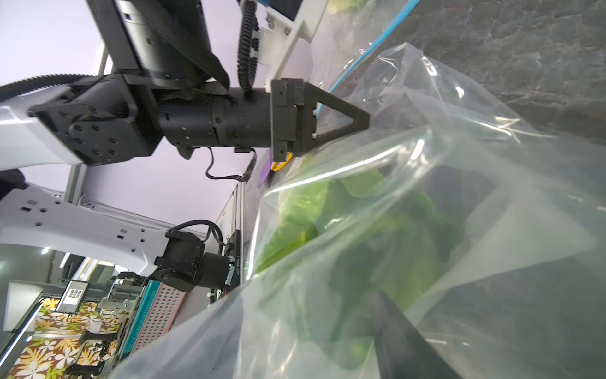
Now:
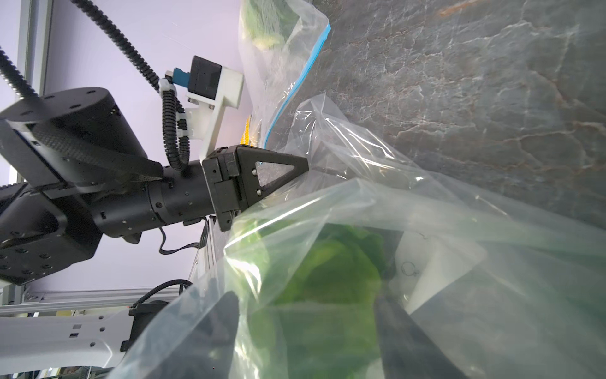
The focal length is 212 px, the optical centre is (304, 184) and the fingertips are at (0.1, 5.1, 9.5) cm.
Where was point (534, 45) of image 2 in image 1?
out of view
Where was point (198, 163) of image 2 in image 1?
[262, 89]
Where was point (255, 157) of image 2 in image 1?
[318, 96]
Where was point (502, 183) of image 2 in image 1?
out of view
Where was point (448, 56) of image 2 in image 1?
[592, 18]
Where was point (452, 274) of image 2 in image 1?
[535, 254]
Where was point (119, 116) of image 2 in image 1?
[201, 13]
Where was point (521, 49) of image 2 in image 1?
out of view
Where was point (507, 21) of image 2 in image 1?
out of view
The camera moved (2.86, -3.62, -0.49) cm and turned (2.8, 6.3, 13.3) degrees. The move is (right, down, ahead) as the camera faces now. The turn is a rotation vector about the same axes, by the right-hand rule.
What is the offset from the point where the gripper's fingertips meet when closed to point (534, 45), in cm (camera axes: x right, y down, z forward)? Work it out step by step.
Same point in image 1: out of view, so can't triangulate
Depth ≈ 11.9 cm
Right of the camera ≈ 13.0 cm
Down from the camera ≈ -7.3 cm
Offset = (right, down, depth) - fingertips = (13.0, -7.3, 11.9) - (0.1, 5.1, 9.5) = (12.9, -12.4, 2.4) cm
Between the fingers? no
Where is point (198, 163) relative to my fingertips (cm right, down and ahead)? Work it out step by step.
Same point in image 1: (262, 89)
Lens distortion: small, but non-square pixels can throw off triangulation
Depth ≈ 20.5 cm
Right of the camera = (x - centre x) * depth / focal length = (198 - 304) * 20.5 / 212 = -10.2 cm
Down from the camera = (y - centre y) * depth / focal length = (163 - 184) * 20.5 / 212 = -2.0 cm
Offset = (right, down, depth) - fingertips = (-10.2, -2.0, 20.5) - (0.1, 5.1, 9.5) = (-10.3, -7.1, 11.0) cm
Between the fingers? no
